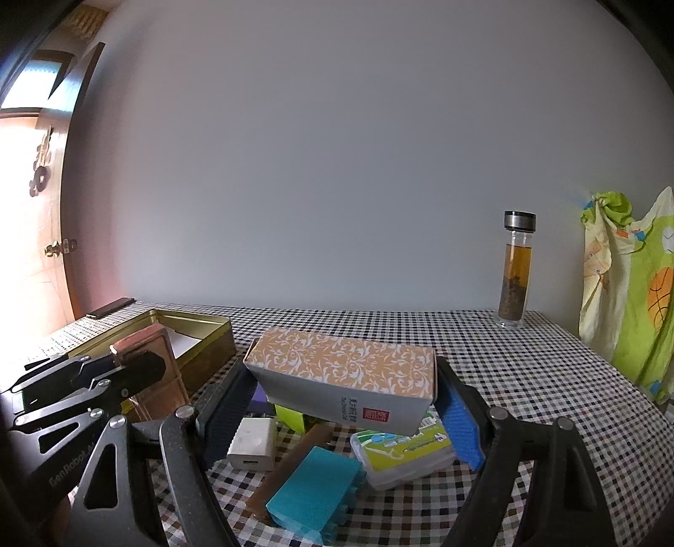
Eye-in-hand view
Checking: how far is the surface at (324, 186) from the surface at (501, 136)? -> 37.4cm
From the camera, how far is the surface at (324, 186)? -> 45.6cm
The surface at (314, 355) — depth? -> 9.8cm
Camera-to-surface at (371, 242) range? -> 47.3cm
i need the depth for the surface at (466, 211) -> 42.8cm
